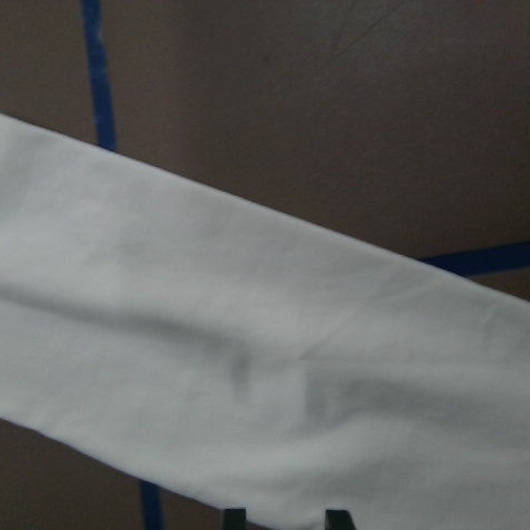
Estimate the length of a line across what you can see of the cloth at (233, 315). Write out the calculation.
Actual span ≈ 13.5 cm
Edges: (171, 489), (271, 211)
Apparent span = √((271 − 171)² + (489 − 211)²) = 295 px
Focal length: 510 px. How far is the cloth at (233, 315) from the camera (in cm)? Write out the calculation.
Depth = focal length × actual span ÷ apparent span = 510 × 13.5 ÷ 295 = 23.3 cm
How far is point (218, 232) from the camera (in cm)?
22.8
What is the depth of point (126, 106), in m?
0.237
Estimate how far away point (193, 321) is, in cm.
22.9
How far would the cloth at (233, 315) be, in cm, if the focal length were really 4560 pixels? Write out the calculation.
Depth = focal length × actual span ÷ apparent span = 4560 × 13.5 ÷ 295 = 208.7 cm
